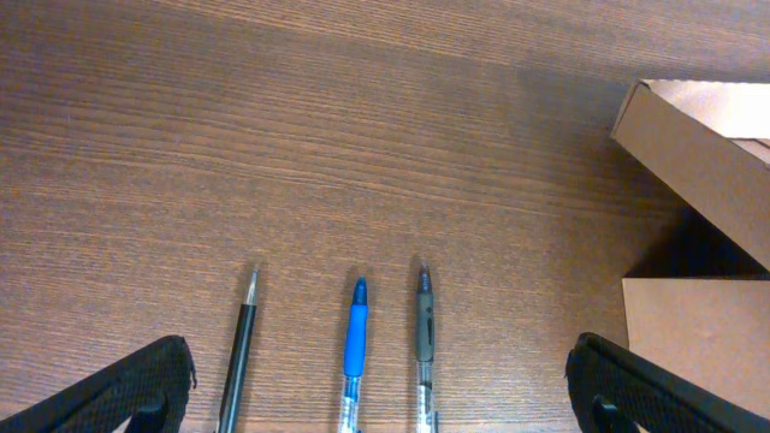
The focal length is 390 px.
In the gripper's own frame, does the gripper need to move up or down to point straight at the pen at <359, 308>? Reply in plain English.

You'd move down.

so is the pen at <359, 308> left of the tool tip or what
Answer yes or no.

yes

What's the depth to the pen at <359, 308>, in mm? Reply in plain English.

That's 232 mm.

